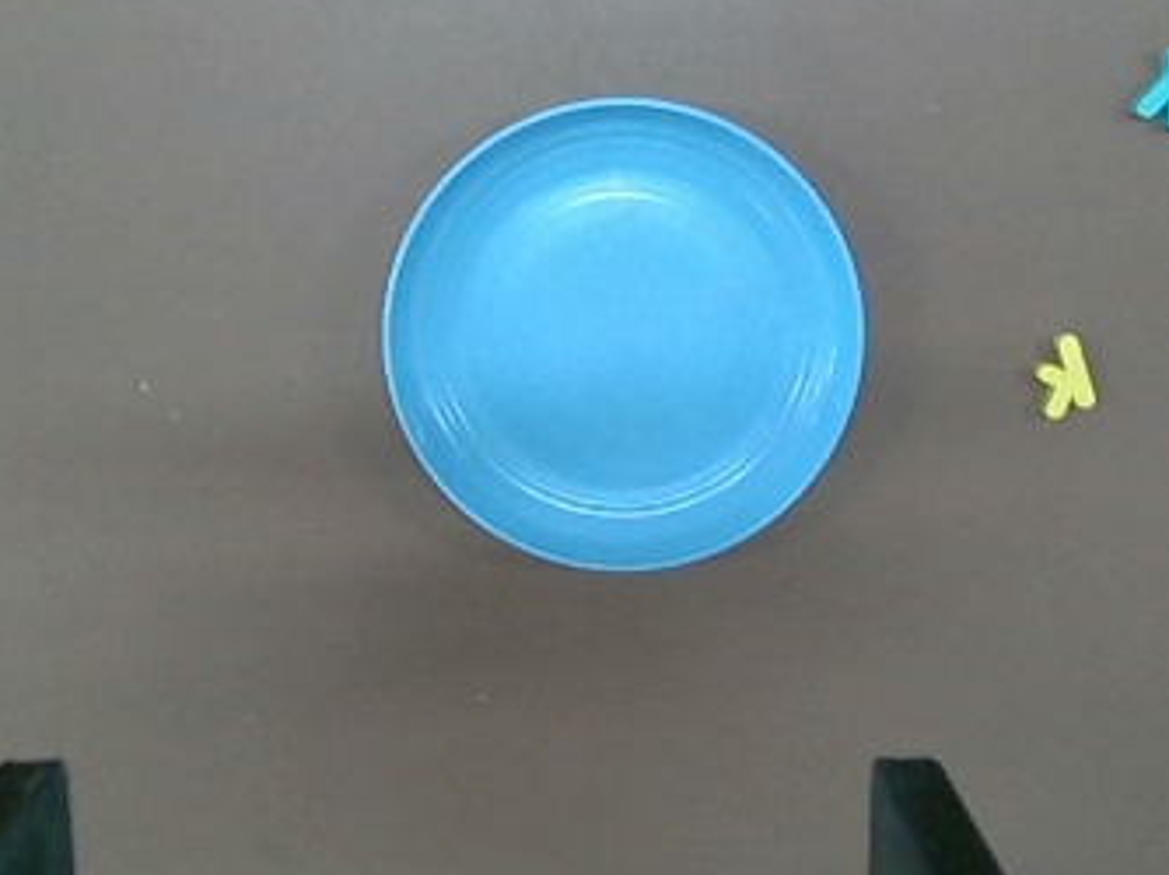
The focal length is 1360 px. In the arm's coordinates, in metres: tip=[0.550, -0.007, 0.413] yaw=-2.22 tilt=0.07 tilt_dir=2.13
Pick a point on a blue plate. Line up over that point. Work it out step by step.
Blue plate: at (624, 295)
Spot straight below the gripper: (559, 277)
Offset right in the picture ~ 0.027 m
Offset up in the picture ~ -0.008 m
Picture right, in the arm's axes = (cos(yaw), sin(yaw)) = (cos(-2.22), sin(-2.22)) = (-0.605, -0.797)
Picture up, in the arm's axes = (-sin(yaw), cos(yaw)) = (0.797, -0.605)
Move = offset right * picture right + offset up * picture up = 0.027 * (-0.605, -0.797) + (-0.008) * (0.797, -0.605) = (-0.023, -0.017) m
Goal = tip + move = (0.550, -0.007) + (-0.023, -0.017) = (0.527, -0.024) m
Distance to move = sqrt((-0.023)**2 + (-0.017)**2) = 0.029 m
Lined up to begin with (within 0.02 m)? 0.029 >= 0.02, so no
